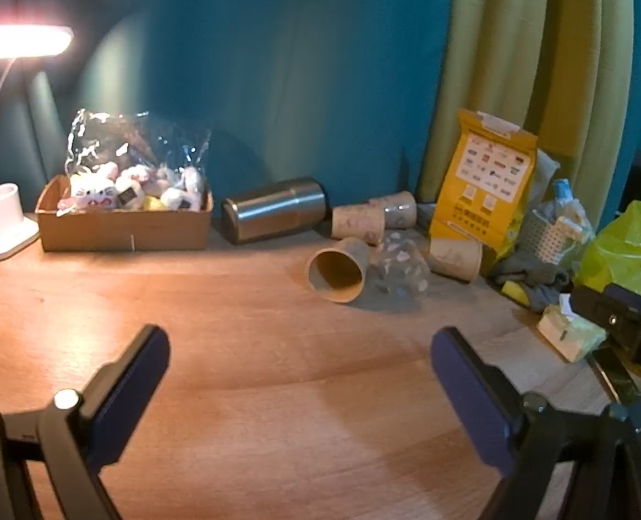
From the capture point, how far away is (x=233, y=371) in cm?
30.3

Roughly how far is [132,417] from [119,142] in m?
0.438

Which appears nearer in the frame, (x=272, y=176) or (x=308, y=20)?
(x=308, y=20)

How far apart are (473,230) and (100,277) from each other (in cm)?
57.4

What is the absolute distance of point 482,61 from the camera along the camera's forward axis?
0.534 metres

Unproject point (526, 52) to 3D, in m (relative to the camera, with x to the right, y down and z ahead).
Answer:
(0.451, -0.427, 0.516)

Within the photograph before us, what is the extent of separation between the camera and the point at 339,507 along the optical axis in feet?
0.685

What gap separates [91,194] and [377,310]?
39.4 centimetres

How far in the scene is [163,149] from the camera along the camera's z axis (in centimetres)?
43.9

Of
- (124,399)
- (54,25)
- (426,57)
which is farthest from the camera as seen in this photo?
(426,57)

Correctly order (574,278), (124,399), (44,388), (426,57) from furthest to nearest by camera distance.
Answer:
(426,57), (574,278), (44,388), (124,399)

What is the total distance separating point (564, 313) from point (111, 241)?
638 millimetres

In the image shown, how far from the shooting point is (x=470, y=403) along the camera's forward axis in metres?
0.086

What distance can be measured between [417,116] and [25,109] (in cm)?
68.1

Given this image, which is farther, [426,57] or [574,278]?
[426,57]

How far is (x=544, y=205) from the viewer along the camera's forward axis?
1.769ft

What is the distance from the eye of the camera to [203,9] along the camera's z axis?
1.162ft

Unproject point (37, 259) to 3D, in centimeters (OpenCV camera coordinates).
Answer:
(-38.5, 0.6, 34.1)

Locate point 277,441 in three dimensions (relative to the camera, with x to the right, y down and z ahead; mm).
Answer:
(-34, 152, 251)

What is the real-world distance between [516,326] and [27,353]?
618mm

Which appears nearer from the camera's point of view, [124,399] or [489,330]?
[124,399]

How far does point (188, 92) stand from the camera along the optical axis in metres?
0.427

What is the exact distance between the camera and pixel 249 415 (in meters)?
0.266
